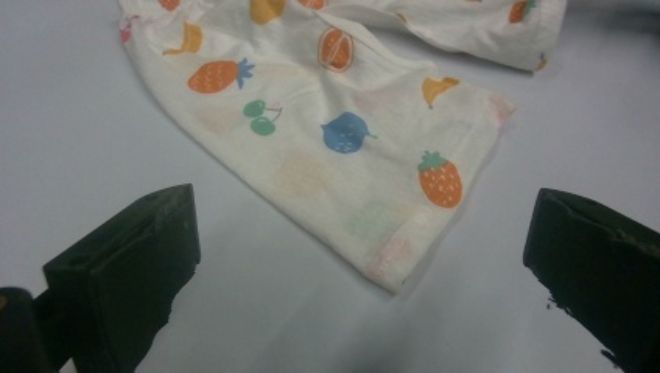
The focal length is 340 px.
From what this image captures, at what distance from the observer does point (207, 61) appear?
0.737 ft

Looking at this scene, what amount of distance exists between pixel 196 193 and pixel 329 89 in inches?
4.20

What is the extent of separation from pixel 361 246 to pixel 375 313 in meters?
0.029

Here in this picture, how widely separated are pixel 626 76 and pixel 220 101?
11.90 inches

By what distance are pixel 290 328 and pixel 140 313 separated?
74mm

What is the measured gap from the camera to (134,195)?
0.526 feet

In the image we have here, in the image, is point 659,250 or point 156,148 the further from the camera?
point 156,148

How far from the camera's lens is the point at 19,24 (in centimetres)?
24.1

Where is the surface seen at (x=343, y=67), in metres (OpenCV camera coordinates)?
(0.010, -0.077, 0.220)

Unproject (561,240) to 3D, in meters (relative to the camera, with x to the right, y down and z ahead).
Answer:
(0.051, 0.012, 0.073)

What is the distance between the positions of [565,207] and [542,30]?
0.230m

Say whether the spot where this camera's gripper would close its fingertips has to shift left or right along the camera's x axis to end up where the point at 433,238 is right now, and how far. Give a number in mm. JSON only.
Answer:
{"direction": "right", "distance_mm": 38}

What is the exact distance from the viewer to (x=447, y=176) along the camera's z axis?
0.560 feet

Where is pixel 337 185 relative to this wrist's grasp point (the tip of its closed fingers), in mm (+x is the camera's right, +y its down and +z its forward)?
(-6, -7, 59)

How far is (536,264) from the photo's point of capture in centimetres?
8.0

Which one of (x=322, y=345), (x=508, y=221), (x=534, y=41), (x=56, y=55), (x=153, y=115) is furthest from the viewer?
(x=534, y=41)

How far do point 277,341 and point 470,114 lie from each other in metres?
0.157

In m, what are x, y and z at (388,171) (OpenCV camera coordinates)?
(0.032, -0.008, 0.179)

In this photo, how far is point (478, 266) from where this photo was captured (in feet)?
0.495

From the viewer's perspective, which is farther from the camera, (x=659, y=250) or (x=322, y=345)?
(x=322, y=345)

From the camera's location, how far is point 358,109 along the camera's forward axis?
0.668 feet

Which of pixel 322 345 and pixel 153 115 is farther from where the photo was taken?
pixel 153 115

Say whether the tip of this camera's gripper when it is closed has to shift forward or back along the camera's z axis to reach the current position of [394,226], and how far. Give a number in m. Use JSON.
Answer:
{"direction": "forward", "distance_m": 0.046}

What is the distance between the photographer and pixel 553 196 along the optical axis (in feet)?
0.249

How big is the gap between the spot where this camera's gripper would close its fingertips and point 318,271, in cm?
4.6

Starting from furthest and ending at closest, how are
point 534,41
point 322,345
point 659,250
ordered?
point 534,41
point 322,345
point 659,250

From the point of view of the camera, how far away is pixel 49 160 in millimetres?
169
